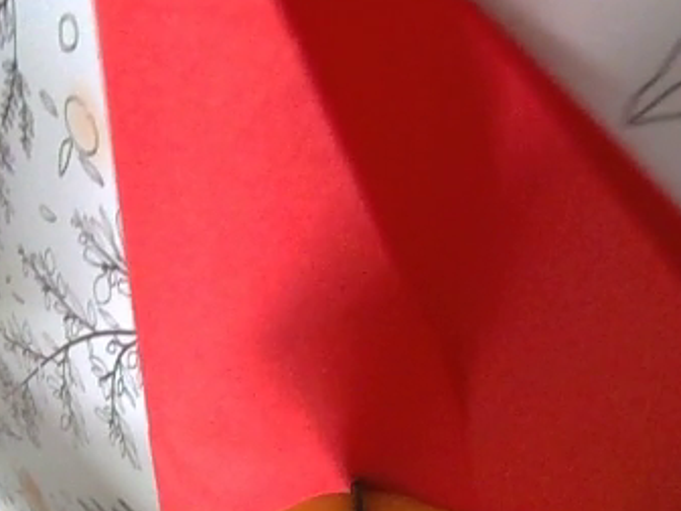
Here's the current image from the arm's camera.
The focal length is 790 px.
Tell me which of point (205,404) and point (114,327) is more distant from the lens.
Point (114,327) is deeper.
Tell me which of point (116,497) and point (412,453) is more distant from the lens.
Point (116,497) is deeper.
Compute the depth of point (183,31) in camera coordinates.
Around 76mm.
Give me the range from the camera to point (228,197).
82mm.
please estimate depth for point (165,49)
Around 79mm.
